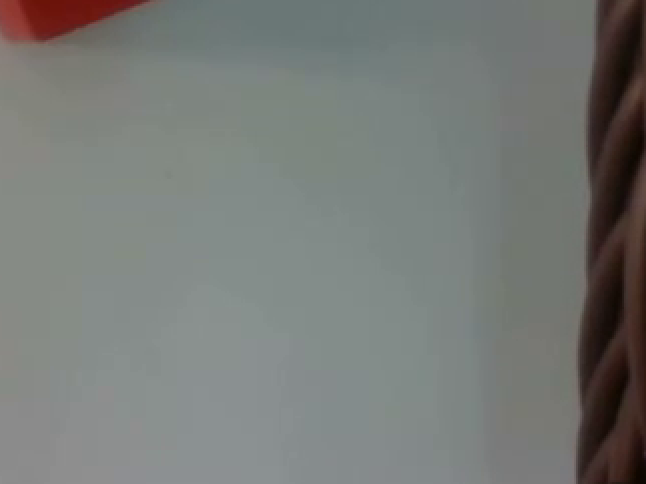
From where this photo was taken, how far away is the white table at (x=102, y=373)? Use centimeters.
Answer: Its depth is about 26 centimeters.
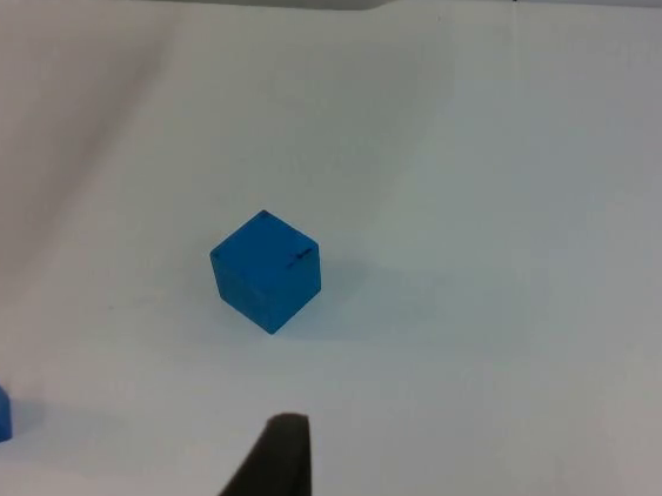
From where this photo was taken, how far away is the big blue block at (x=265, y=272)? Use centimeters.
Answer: Its depth is about 44 centimeters.
